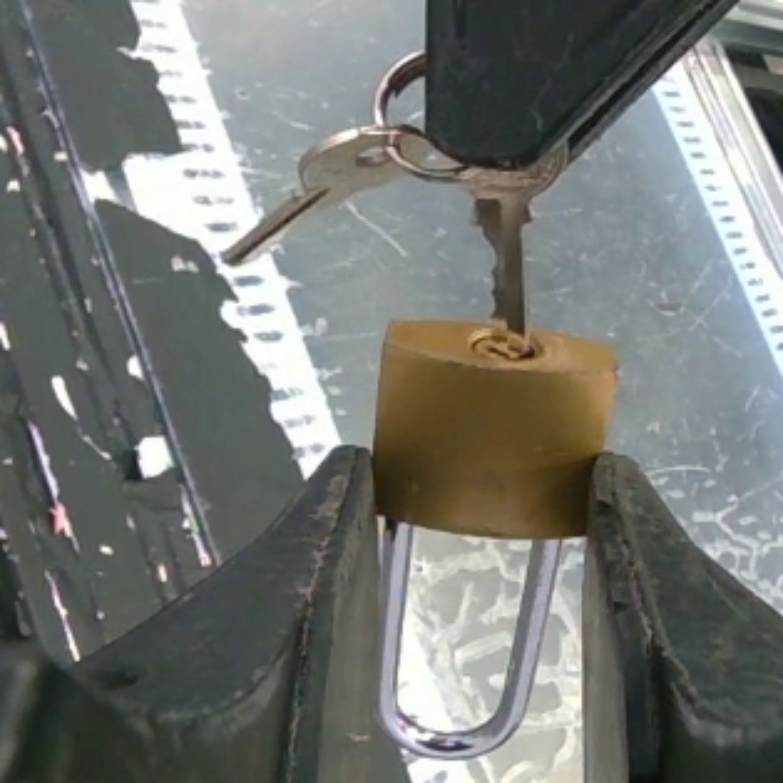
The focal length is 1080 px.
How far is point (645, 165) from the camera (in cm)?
62.3
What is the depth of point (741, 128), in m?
0.735
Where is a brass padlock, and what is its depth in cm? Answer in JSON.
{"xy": [498, 398], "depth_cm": 13.1}
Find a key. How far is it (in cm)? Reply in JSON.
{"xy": [344, 162], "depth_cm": 13.6}
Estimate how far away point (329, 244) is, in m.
0.426
